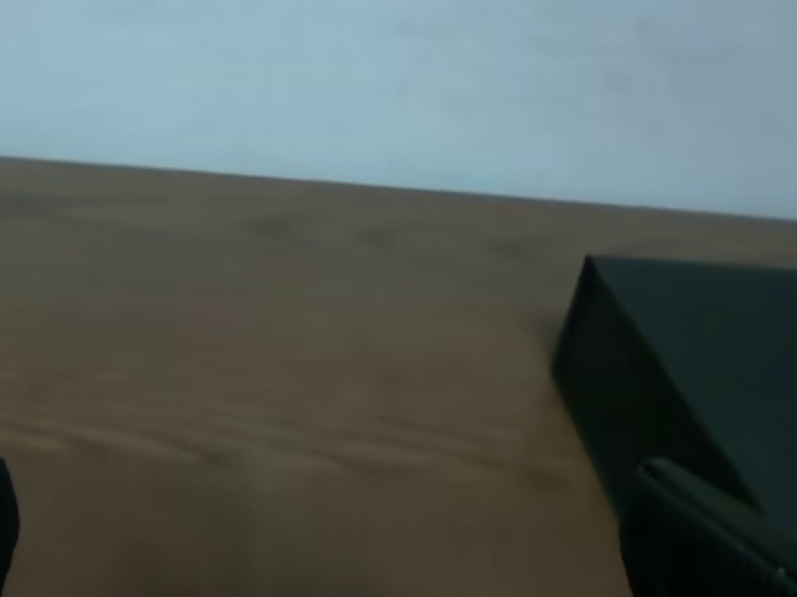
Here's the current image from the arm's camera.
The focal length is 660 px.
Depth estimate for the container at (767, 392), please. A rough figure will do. 27 cm
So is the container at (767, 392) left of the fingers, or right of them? right
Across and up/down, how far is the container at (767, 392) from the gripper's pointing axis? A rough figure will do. 18 cm to the right and 9 cm down
